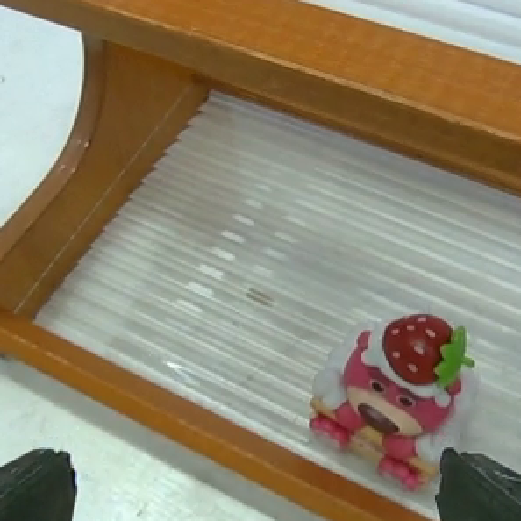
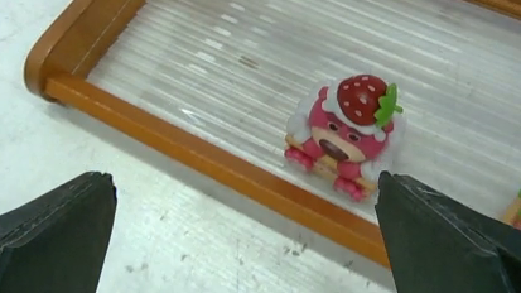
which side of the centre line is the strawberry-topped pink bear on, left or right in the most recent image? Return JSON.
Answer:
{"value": "right"}
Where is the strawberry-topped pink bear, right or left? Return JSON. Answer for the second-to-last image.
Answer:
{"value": "right"}
